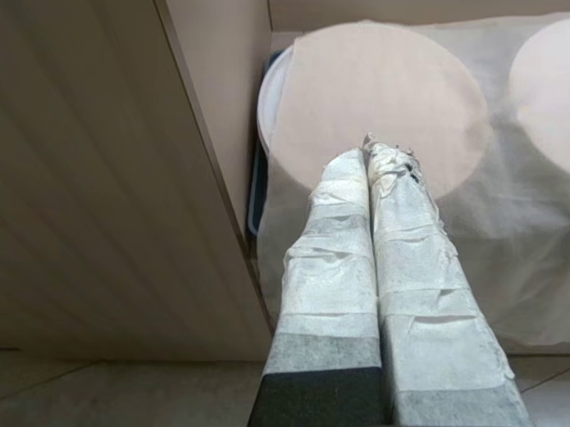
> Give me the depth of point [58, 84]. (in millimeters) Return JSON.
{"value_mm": 304}
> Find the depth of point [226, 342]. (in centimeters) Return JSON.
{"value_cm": 77.8}
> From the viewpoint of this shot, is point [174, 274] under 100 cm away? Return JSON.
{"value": true}
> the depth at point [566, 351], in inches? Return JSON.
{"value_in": 31.7}
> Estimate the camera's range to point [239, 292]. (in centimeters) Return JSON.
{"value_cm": 60.0}
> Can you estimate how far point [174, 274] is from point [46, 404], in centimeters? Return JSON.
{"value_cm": 51.2}
